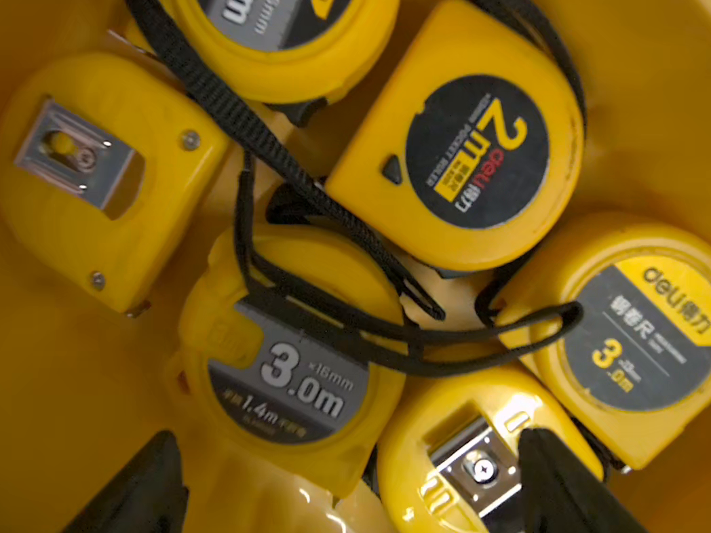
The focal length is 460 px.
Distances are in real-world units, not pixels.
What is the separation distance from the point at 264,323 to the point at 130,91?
65 millimetres

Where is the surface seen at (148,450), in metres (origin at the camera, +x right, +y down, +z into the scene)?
(-0.039, 0.032, 0.090)

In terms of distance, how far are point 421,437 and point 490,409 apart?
0.020 meters

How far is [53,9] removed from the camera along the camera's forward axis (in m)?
0.107

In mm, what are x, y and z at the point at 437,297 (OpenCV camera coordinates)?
(25, 8, 146)

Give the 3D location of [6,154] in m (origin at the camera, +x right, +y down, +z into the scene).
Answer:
(-0.090, -0.027, 0.112)

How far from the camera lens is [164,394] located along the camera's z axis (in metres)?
0.143

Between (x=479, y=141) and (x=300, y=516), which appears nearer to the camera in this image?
(x=479, y=141)

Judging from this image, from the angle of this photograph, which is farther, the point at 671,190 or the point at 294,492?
the point at 294,492

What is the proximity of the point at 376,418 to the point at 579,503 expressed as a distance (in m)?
0.053

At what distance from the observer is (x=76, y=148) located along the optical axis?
0.112 meters

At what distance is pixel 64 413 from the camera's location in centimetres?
11.7

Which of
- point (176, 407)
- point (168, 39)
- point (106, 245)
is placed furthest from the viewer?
point (176, 407)

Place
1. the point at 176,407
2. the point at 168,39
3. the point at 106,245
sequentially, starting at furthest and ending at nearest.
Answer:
the point at 176,407
the point at 106,245
the point at 168,39

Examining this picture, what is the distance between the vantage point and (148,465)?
0.284ft

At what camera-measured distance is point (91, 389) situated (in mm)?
125

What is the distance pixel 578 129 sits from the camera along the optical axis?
110 millimetres

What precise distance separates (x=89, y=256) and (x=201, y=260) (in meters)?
0.031

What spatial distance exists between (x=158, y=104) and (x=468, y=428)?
114 millimetres

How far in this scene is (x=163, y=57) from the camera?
0.322 feet

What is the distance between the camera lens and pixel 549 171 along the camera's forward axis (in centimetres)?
11.0

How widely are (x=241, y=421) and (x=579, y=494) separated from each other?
0.075 metres

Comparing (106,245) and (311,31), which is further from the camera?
(106,245)
